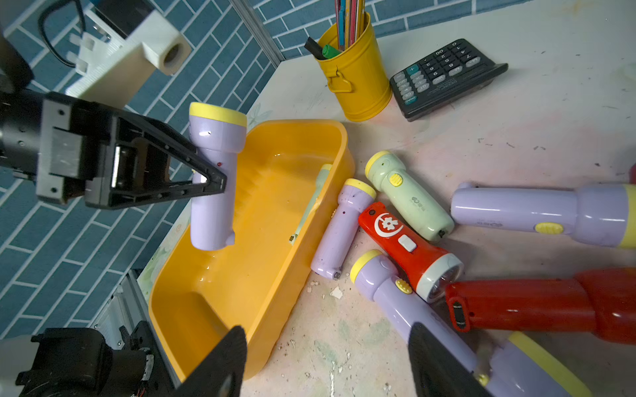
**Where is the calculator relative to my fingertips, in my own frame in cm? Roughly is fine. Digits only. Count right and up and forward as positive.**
(+19, +11, +30)

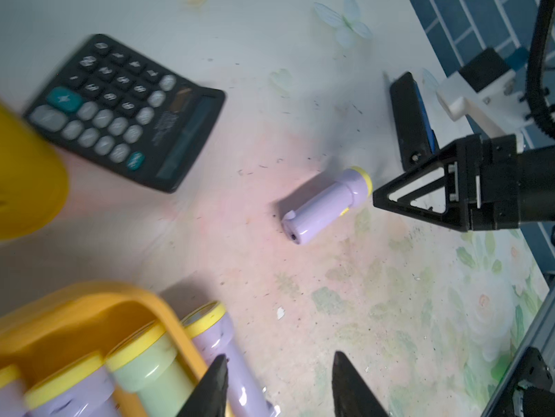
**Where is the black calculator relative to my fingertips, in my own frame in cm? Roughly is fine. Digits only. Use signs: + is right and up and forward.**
(-15, +8, +17)

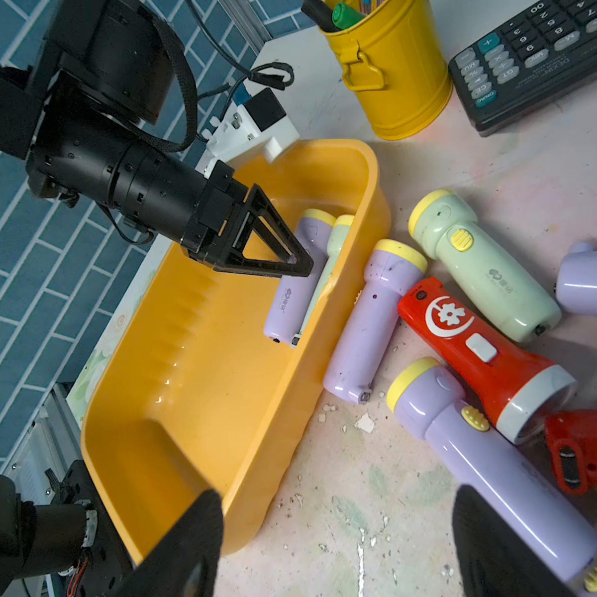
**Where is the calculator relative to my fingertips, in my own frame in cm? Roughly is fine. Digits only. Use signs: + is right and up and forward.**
(+19, +15, +27)

